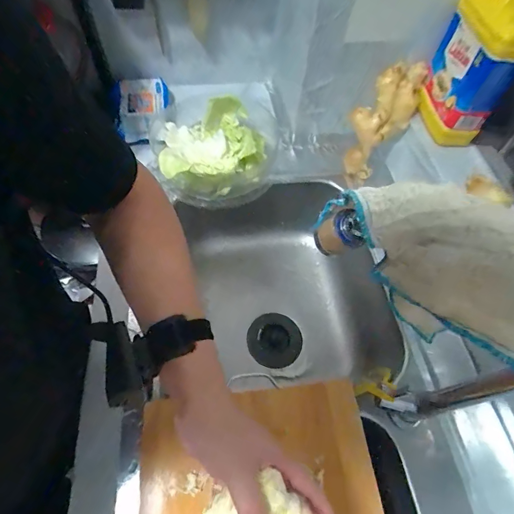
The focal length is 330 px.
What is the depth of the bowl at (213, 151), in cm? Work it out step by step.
Edges: (148, 140), (277, 140)
Real size ≈ 25.6 cm
Size in pixels = 277 − 148 = 129 px
Depth = focal length × real size / size in pixels = 330 × 25.6 / 129 = 65.5 cm
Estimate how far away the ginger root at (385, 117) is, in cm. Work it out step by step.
Edges: (427, 64), (344, 176)
Real size ≈ 26.3 cm
Size in pixels = √((427 − 344)² + (176 − 64)²) = 139 px
Depth = focal length × real size / size in pixels = 330 × 26.3 / 139 = 62.4 cm
